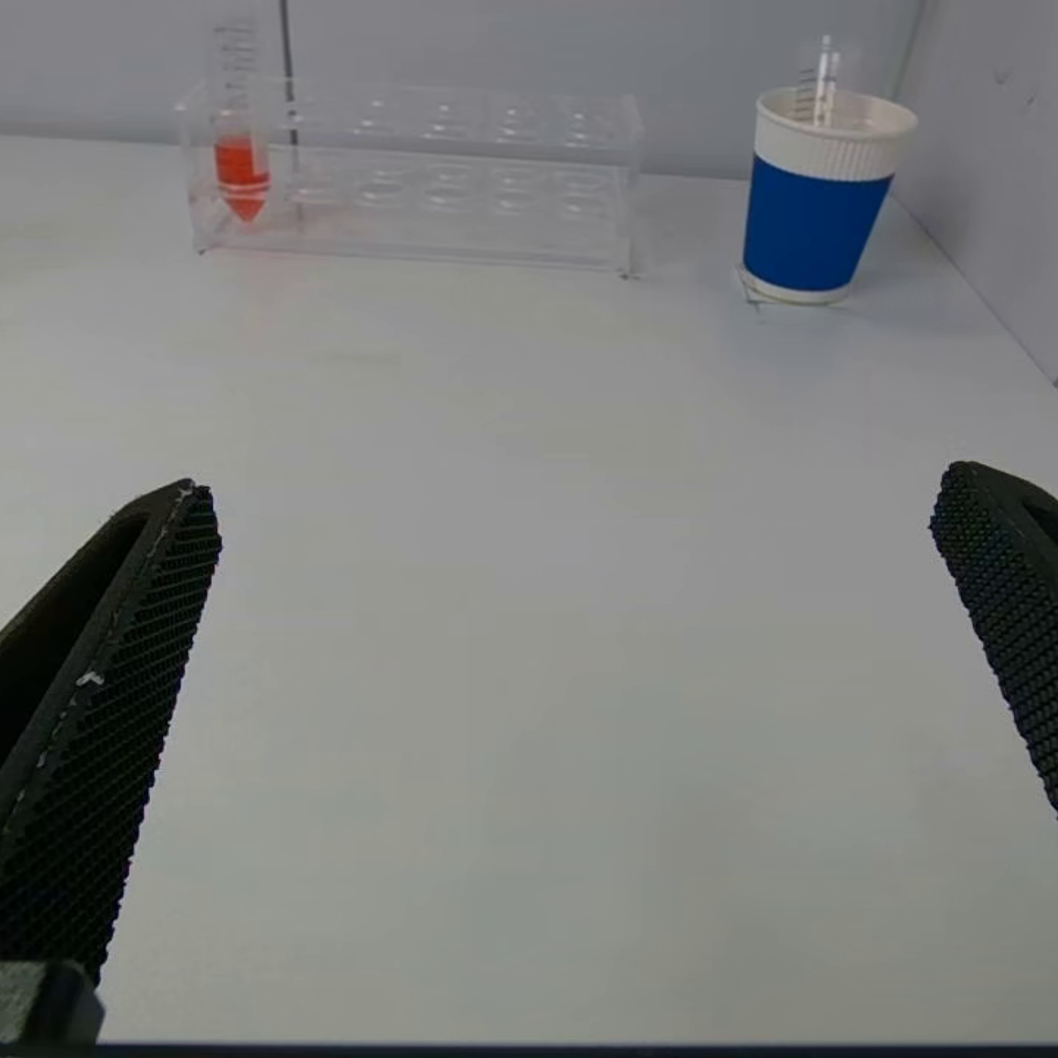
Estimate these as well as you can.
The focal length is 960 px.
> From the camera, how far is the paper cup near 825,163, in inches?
Depth: 17.7 in.
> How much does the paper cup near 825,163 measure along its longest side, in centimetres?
I make the paper cup near 825,163 about 10.8 cm.
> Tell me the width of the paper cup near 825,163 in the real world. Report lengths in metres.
About 0.062 m across.
